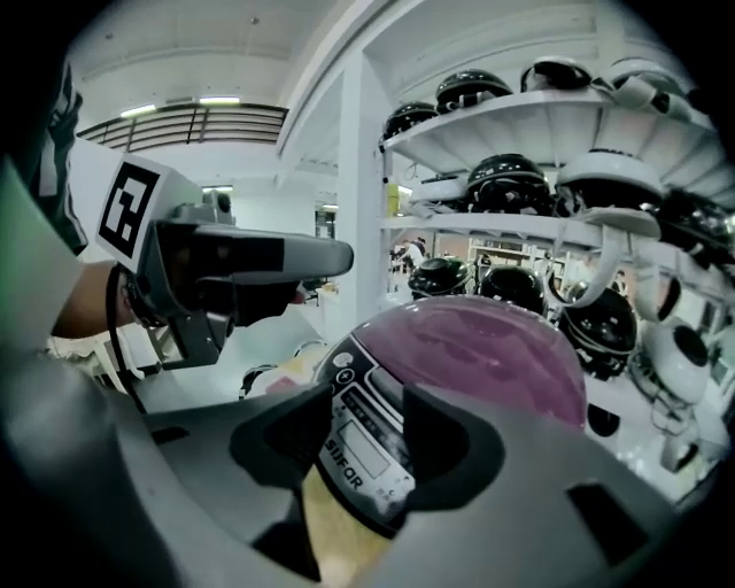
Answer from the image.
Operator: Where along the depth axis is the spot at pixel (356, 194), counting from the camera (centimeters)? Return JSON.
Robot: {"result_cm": 81.2}
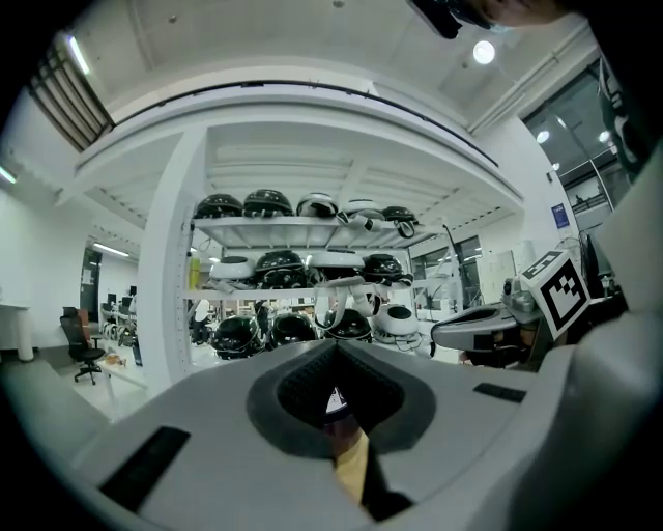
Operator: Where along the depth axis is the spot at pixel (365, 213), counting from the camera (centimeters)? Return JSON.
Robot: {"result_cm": 95.1}
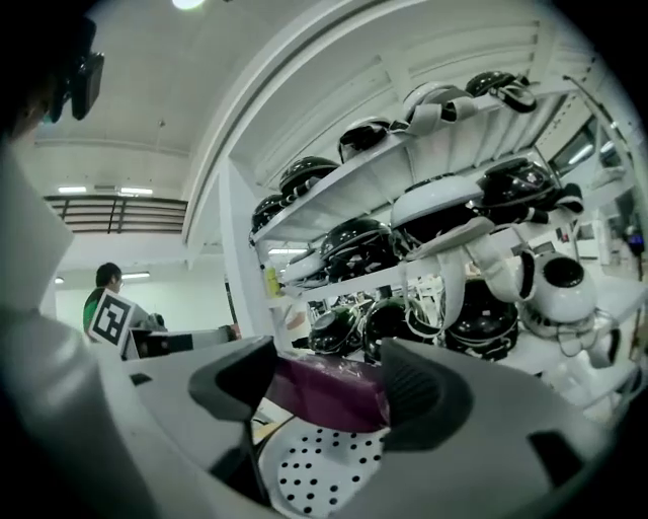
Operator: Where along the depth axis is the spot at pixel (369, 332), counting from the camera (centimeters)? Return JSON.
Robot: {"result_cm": 63.7}
